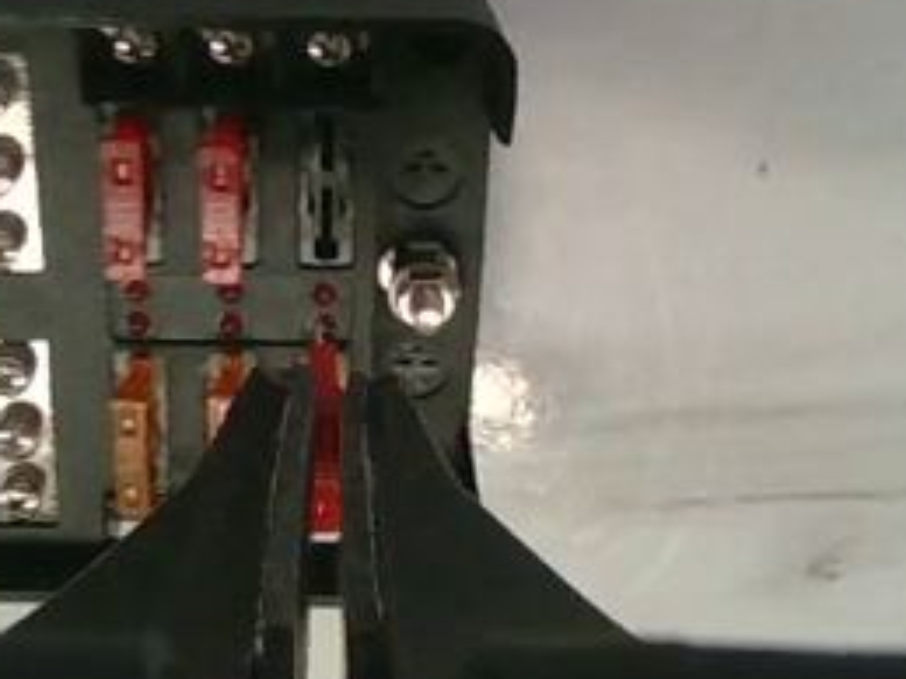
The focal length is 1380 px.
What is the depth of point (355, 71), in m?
0.18
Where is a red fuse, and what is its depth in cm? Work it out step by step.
Pixel: (127, 190)
Opposite edges: (127, 113), (127, 281)
Apparent size = 281 − 113 = 168 px
Actual size ≈ 2.1 cm
Distance from the camera = focal length × actual size / apparent size = 1380 × 2.1 / 168 = 17.2 cm
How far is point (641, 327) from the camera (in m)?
0.21
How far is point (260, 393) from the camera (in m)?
0.13
